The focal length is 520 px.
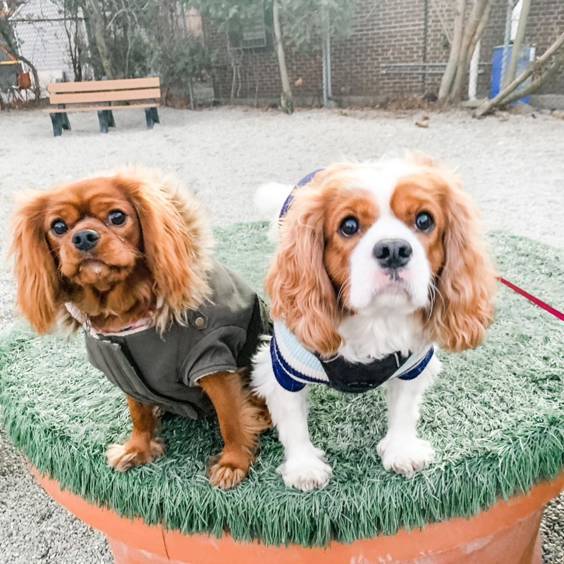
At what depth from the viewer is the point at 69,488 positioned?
117 cm

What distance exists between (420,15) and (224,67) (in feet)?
8.27

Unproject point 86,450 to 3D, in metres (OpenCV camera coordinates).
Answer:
(-0.43, 0.37, 1.15)

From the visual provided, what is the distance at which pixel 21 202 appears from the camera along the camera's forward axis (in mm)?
892

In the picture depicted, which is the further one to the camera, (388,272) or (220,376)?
(220,376)

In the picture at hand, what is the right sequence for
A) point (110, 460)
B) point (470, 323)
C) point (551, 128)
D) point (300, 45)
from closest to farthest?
point (470, 323), point (110, 460), point (551, 128), point (300, 45)

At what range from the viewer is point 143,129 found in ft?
17.6

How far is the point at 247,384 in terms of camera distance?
1203mm

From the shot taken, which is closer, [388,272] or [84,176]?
[388,272]

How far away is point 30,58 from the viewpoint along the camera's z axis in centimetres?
472

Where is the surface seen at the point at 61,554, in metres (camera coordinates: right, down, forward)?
(-0.61, 0.75, 1.44)

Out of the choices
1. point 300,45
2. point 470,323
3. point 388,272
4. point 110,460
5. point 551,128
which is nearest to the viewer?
point 388,272

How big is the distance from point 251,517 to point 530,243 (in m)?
1.74

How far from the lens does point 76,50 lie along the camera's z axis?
15.2ft

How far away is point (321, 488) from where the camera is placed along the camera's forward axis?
1.03 m

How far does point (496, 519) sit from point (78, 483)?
2.90 ft

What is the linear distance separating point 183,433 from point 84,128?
16.2 feet

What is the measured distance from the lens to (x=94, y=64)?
512 cm

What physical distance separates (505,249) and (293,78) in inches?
187

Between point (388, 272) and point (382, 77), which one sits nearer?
point (388, 272)

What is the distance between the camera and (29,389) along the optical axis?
1383 millimetres

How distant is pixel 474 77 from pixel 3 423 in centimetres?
542

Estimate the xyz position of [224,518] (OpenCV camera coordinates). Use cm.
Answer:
(-11, 47, 102)
